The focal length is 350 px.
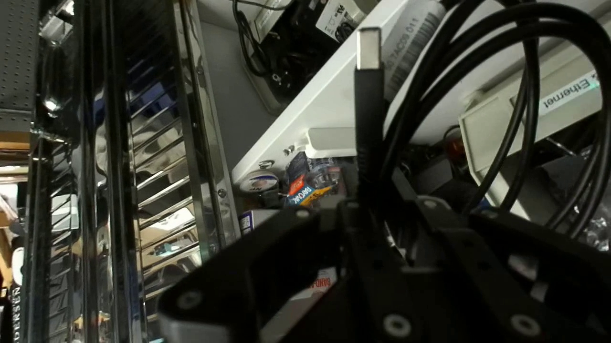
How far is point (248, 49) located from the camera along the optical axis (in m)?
0.56

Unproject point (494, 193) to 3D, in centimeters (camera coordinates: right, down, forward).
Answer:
(16.8, 1.8, 31.2)

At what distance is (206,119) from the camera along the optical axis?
45.7 centimetres

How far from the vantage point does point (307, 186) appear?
1.240 feet

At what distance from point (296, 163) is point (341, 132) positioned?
6.5 cm

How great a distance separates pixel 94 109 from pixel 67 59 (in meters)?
0.22

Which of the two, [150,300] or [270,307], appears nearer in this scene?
[270,307]

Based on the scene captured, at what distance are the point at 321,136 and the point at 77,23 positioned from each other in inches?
23.62

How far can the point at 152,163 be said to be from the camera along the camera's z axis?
49.2 centimetres

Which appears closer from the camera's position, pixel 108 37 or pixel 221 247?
pixel 221 247

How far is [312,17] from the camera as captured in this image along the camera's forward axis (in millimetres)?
481

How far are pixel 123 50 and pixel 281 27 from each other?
282mm

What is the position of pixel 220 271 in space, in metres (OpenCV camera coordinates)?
(-0.022, 0.026, 0.091)

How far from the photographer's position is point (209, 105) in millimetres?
468

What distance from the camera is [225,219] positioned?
16.48 inches

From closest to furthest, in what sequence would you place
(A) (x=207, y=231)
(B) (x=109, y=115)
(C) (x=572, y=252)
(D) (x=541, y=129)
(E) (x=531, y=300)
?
(E) (x=531, y=300), (C) (x=572, y=252), (D) (x=541, y=129), (A) (x=207, y=231), (B) (x=109, y=115)

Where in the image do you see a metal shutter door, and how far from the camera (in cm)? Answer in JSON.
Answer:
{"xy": [143, 167], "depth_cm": 49.9}

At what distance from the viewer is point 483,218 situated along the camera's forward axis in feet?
0.39
